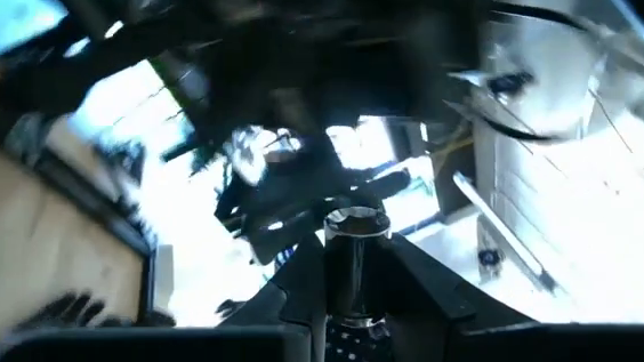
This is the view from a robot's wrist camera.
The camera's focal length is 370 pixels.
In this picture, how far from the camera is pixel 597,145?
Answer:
Around 272.7cm.
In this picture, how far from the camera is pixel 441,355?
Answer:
Around 6.1cm.
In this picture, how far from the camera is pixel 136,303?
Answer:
Around 67.5cm.
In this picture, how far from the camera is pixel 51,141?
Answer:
Around 63.8cm.
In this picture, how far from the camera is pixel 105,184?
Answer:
Around 73.3cm.
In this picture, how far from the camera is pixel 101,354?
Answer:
Around 3.5cm.
